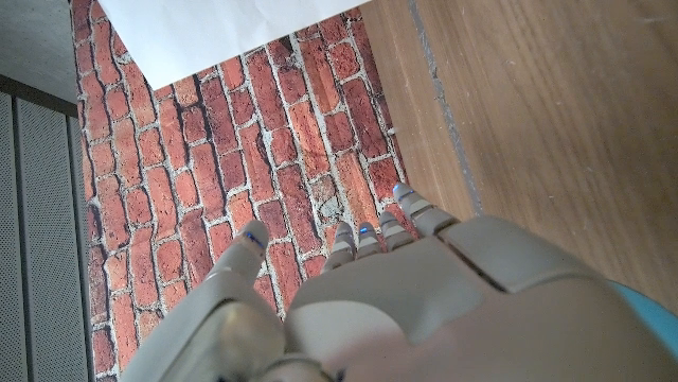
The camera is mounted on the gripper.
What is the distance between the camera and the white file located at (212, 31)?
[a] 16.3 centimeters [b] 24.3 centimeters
a
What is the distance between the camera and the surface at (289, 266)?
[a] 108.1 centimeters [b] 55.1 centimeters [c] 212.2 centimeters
b
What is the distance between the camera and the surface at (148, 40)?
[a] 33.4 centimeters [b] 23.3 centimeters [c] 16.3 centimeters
c
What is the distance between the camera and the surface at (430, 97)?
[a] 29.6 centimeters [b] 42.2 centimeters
a
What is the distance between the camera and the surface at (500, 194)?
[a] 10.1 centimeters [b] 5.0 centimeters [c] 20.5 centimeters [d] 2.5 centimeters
c
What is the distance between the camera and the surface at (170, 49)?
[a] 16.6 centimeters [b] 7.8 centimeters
a
